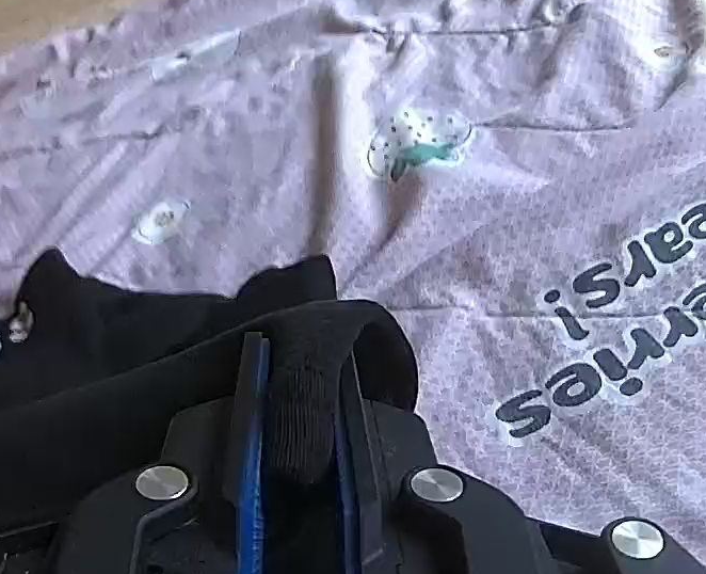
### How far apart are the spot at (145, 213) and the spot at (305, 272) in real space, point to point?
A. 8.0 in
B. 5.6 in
B

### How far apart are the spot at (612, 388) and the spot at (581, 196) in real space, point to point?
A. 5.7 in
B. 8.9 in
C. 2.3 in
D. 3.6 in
D

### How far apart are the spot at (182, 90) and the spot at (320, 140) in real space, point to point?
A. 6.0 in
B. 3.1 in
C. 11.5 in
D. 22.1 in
A

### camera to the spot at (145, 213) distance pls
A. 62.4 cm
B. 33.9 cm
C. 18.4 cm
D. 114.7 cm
B

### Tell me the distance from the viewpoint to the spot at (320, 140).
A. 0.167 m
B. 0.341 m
B

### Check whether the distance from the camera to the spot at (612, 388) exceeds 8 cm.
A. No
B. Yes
B

